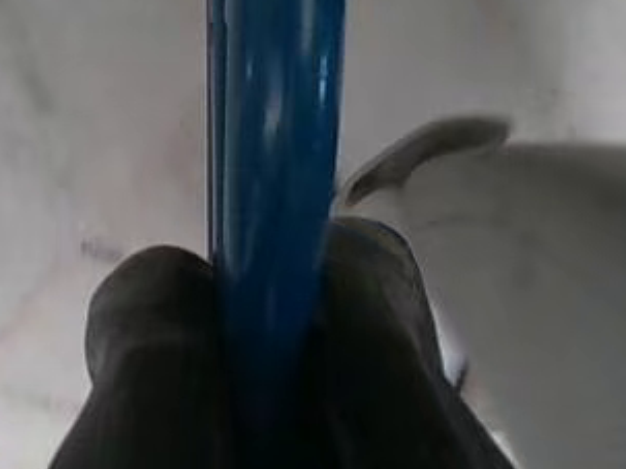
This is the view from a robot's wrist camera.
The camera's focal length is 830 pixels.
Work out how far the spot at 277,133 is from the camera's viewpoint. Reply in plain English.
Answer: Estimated at 6.5 centimeters.
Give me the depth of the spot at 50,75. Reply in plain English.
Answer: That's 57.4 centimeters.
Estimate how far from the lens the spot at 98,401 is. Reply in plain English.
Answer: Somewhere near 6.4 centimeters.
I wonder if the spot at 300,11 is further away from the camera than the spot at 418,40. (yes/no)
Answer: No.
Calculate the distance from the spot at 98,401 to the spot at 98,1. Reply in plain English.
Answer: 55.3 centimeters or so.
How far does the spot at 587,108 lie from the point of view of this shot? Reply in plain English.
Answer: I'd estimate 61.3 centimeters.
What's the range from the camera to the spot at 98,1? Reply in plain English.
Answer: 57.1 centimeters from the camera.
